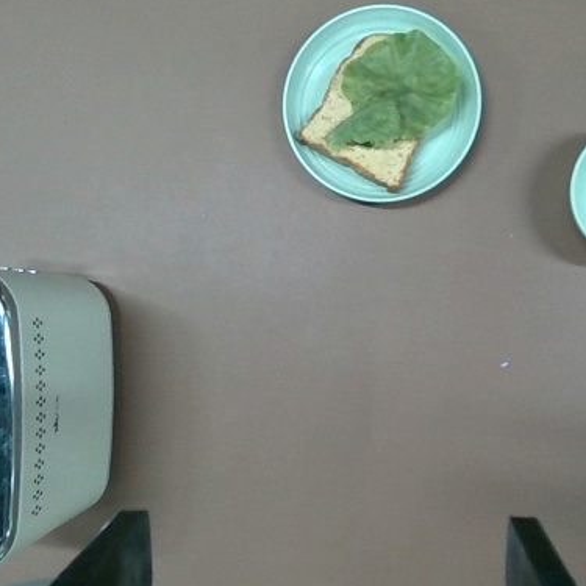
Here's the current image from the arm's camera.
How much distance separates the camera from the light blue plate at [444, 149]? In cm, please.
Maybe 61.5 cm.
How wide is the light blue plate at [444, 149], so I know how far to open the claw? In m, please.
I'd estimate 0.200 m.
